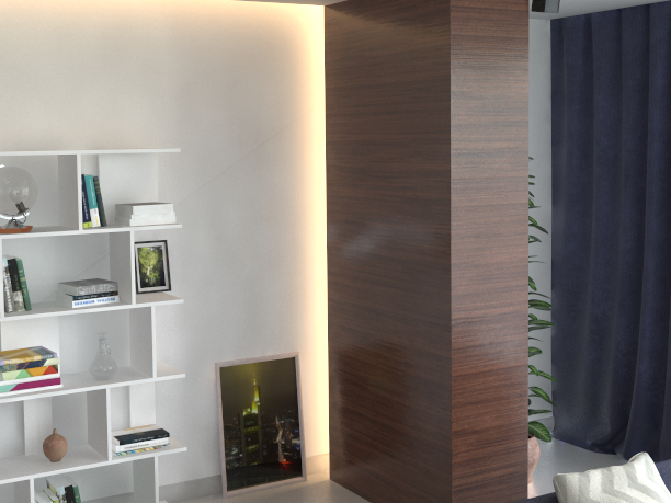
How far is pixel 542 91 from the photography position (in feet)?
19.4

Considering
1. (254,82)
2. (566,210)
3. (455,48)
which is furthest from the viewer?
(566,210)

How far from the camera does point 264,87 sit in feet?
16.6

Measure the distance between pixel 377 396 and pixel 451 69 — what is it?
1679 millimetres

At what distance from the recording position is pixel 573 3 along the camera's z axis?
5208 mm

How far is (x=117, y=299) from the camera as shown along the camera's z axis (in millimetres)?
4493

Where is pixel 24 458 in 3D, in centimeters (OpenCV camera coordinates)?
(-145, 97, 448)

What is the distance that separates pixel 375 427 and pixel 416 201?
47.6 inches

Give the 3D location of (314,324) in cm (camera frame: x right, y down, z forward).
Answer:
(-12, 40, 535)

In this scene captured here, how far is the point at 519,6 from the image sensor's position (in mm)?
4403

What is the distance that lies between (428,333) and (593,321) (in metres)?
1.70

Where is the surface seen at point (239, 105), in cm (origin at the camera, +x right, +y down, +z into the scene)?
(-50, -76, 498)

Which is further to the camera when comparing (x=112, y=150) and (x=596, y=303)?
(x=596, y=303)

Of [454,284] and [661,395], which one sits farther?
[661,395]

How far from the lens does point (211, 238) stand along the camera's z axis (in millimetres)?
4966

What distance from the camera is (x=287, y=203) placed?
519 centimetres

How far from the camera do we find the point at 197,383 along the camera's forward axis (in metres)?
5.01

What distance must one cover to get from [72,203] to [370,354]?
1659 mm

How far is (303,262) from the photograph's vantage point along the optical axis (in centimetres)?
527

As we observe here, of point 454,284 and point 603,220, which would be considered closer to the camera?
point 454,284

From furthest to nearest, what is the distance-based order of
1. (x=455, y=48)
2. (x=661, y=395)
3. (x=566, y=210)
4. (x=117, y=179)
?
(x=566, y=210) → (x=661, y=395) → (x=117, y=179) → (x=455, y=48)

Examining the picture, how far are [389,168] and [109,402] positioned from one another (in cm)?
172

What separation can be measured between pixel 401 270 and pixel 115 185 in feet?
4.72
